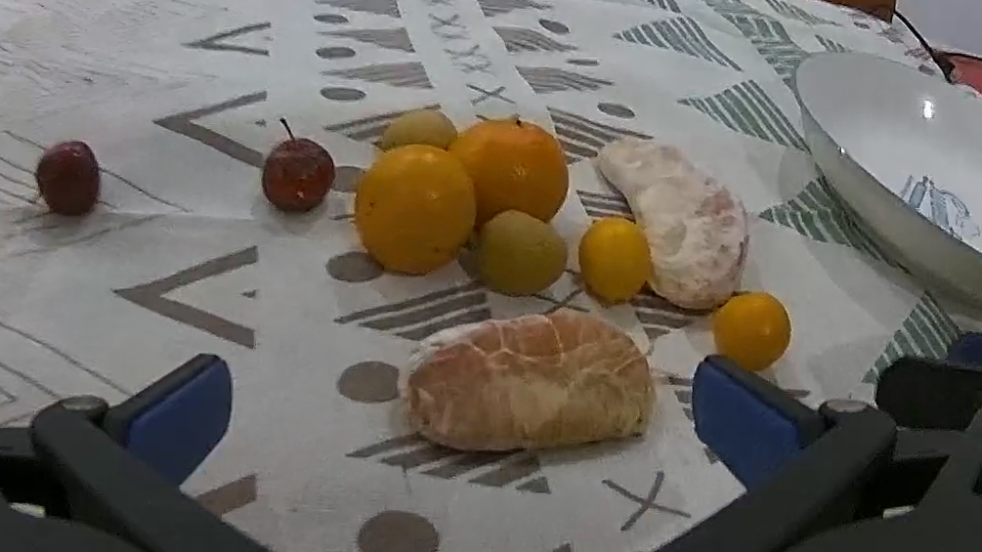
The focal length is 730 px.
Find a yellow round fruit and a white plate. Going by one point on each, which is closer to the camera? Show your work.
Yellow round fruit: pixel (414, 209), depth ≈ 21.3 cm
White plate: pixel (958, 191), depth ≈ 33.1 cm
Depths: 21.3 < 33.1
Closer: yellow round fruit
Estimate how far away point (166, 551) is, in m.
0.060
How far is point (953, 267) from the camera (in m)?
0.236
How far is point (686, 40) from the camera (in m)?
0.426
